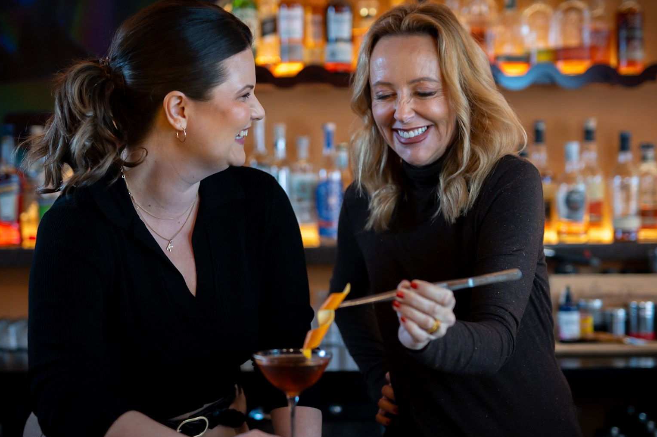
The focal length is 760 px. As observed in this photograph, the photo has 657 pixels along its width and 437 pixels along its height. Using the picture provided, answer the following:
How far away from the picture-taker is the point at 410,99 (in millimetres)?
1485

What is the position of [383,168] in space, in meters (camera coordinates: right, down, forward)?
(0.12, -0.11, 1.68)

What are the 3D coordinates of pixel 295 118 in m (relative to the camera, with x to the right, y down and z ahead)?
(-0.13, -0.38, 2.88)

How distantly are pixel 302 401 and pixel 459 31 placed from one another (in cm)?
79

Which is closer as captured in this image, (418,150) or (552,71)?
(418,150)

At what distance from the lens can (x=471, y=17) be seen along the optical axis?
2.70 meters

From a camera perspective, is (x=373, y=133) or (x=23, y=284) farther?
(x=23, y=284)

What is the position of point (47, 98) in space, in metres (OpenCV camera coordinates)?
(-1.06, -0.45, 2.87)

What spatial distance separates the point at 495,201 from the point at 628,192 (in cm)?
155

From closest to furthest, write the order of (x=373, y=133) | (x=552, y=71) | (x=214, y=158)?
(x=214, y=158)
(x=373, y=133)
(x=552, y=71)

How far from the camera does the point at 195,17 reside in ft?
4.61

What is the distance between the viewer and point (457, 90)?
1476mm

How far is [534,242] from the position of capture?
4.47ft

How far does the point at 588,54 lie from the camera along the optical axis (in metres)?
2.66

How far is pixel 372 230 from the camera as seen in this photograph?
163cm

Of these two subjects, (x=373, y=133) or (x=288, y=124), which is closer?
(x=373, y=133)

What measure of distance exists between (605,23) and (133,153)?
6.41ft

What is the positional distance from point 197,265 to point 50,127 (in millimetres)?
394

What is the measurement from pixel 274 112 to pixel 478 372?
6.02ft

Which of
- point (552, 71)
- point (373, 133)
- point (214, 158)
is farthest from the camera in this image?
point (552, 71)

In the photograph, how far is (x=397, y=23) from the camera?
1.53 m

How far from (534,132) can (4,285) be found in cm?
210

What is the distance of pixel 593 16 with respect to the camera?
274 cm
